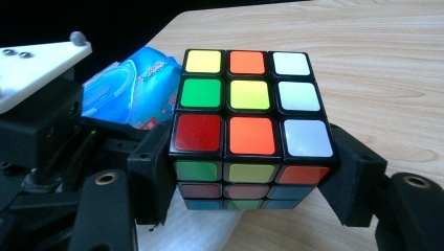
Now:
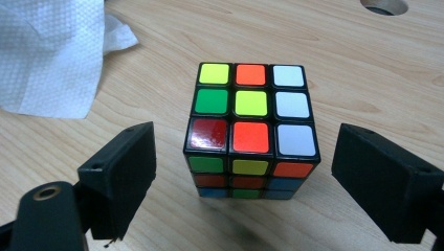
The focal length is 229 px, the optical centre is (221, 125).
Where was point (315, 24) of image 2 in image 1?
[413, 75]
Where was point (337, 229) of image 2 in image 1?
out of view
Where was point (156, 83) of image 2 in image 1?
hidden
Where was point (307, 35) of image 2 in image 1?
[406, 91]
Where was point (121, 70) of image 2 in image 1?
hidden
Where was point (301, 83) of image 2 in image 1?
moved
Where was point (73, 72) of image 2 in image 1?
hidden
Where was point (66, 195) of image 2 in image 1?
on the gripper
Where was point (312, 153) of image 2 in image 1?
moved
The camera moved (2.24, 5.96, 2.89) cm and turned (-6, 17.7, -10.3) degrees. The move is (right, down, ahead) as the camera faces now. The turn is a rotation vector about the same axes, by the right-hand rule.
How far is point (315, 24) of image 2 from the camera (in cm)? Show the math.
Match in image 1: (413, 75)
Lens distortion: small
Without the rotation = (413, 75) rotated by (6, -17.7, 10.3) degrees = (324, 85)
Parallax in y = 85 - 24 = 61 px
Pixels from centre = 85 - 125 = -40 px
Depth = (focal length × move down - pixels from centre × move ahead) / parallax = (229 × 5.96 - (-40) × 2.89) / 61 = (1364.84 - (-115.6)) / 61 = 1480.44 / 61 = 24.3 cm
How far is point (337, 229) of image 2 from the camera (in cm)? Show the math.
Match in image 1: out of view, so can't triangulate
Depth by eye ≈ 12.6 cm
